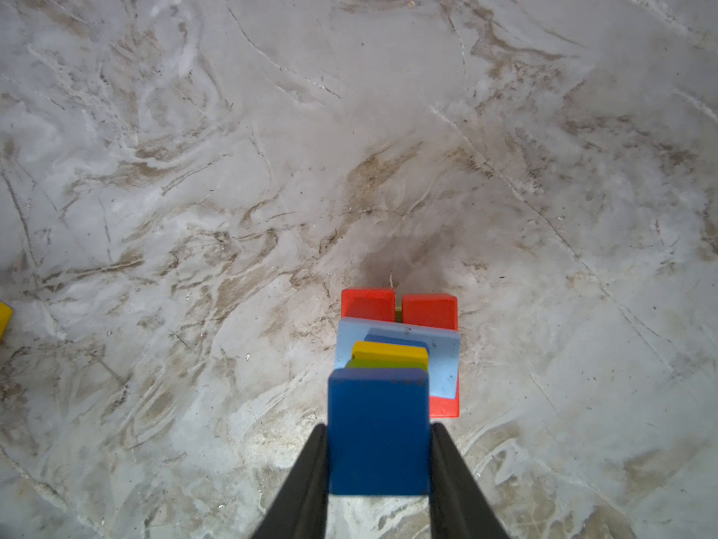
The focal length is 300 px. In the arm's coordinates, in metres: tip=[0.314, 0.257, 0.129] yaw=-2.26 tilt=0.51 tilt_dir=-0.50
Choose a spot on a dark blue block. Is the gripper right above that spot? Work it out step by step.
Dark blue block: pixel (378, 430)
Going straight down, the gripper lands at: (376, 439)
Offset right in the image ≈ 0.001 m
Offset up in the image ≈ 0.006 m
Image right, in the arm's axes = (cos(yaw), sin(yaw)) = (cos(-2.26), sin(-2.26)) = (-0.636, -0.772)
Image up, in the arm's axes = (-sin(yaw), cos(yaw)) = (0.772, -0.636)
Move = offset right × image right + offset up × image up = 0.001 × (-0.636, -0.772) + 0.006 × (0.772, -0.636) = (0.004, -0.005) m
Target = tip + move = (0.314, 0.257) + (0.004, -0.005) = (0.318, 0.252) m
Distance to move = √(0.004² + (-0.005)²) = 0.006 m
Lined up (within 0.02 m)? 0.006 < 0.02, so yes
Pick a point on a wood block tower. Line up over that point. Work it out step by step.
Wood block tower: pixel (398, 355)
Going straight down, the gripper lands at: (376, 439)
Offset right in the image ≈ 0.006 m
Offset up in the image ≈ 0.018 m
Image right, in the arm's axes = (cos(yaw), sin(yaw)) = (cos(-2.26), sin(-2.26)) = (-0.636, -0.772)
Image up, in the arm's axes = (-sin(yaw), cos(yaw)) = (0.772, -0.636)
Move = offset right × image right + offset up × image up = 0.006 × (-0.636, -0.772) + 0.018 × (0.772, -0.636) = (0.010, -0.016) m
Target = tip + move = (0.314, 0.257) + (0.010, -0.016) = (0.324, 0.241) m
Distance to move = √(0.010² + (-0.016)²) = 0.019 m
Already lined up (within 0.02 m)? 0.019 < 0.02, so yes
